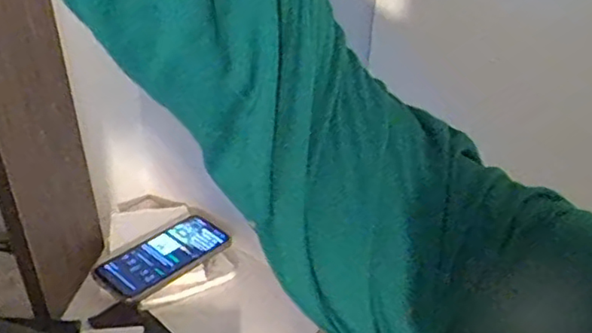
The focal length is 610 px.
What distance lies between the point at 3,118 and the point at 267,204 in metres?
0.413

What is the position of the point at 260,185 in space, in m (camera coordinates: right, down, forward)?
(-0.016, 0.009, 0.277)

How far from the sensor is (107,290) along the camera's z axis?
72.6cm

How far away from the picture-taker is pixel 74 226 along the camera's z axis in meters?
0.751

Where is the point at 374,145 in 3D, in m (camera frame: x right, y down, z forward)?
(0.035, -0.010, 0.273)

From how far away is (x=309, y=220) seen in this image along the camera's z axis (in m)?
0.270

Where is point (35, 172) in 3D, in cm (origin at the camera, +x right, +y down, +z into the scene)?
(-28.1, 0.6, 65.4)

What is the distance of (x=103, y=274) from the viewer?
0.732 metres

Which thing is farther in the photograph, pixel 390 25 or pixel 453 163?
pixel 390 25

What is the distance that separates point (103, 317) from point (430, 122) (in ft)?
1.799

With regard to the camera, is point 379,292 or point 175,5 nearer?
point 175,5

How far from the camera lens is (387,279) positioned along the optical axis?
262 millimetres

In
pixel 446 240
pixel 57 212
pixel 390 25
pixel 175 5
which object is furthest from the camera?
pixel 57 212

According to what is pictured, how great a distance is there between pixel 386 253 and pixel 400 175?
0.035 meters

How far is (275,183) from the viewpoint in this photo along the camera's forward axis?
0.894 ft

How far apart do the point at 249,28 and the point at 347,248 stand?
0.337 feet

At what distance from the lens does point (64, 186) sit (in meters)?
0.726

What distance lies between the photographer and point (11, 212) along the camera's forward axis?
623 mm

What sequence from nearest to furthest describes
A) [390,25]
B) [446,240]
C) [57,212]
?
1. [446,240]
2. [390,25]
3. [57,212]

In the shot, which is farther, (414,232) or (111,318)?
(111,318)

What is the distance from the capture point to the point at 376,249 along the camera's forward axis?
263mm

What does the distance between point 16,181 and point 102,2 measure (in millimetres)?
452

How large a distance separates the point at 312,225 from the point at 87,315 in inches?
20.95
